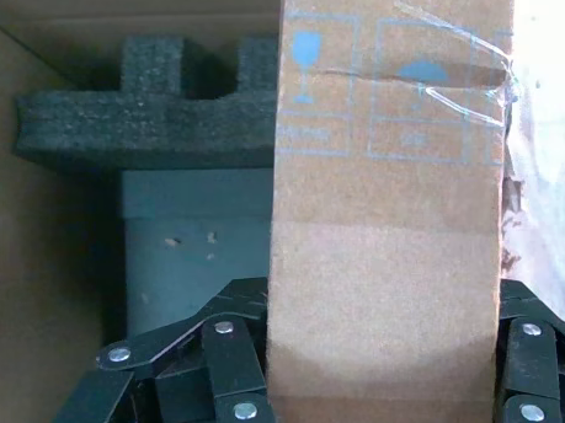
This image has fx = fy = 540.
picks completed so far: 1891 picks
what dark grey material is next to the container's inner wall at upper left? Foam
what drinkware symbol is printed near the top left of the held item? Goblet
Measure how far the point at (x=184, y=276) and the box seen at (x=387, y=192) are from each other. Report lengths in inches. Tell me briefly. Straight line: 14.4 inches.
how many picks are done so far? 1891 picks are done so far.
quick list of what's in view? A brown cardboard box between black gripper jaws, dark grey foam inside a larger container, and some whitish plastic on the right.
